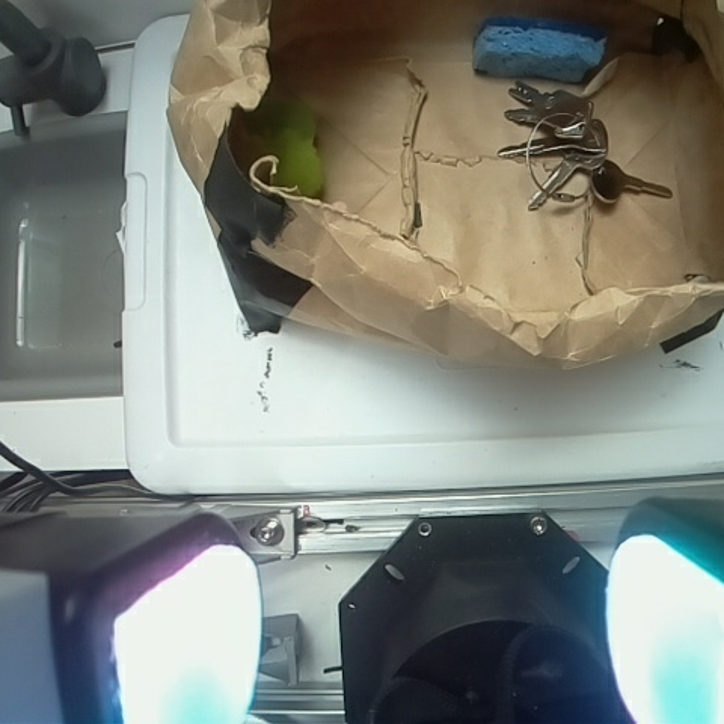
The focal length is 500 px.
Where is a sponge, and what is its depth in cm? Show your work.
Pixel: (542, 46)
Endpoints: (474, 44), (605, 55)
Size in pixels = √((605 − 474)² + (55 − 44)²) = 131 px
Actual size ≈ 7.3 cm
Depth = focal length × actual size / size in pixels = 500 × 7.3 / 131 = 27.9 cm
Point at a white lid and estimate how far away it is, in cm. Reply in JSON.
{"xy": [471, 408], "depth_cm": 27.8}
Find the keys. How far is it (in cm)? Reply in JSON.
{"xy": [563, 142], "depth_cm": 28.6}
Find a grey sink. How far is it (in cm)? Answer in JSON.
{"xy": [30, 257], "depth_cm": 30.6}
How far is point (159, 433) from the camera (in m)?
0.28
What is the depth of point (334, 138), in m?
0.29
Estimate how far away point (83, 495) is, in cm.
29.2
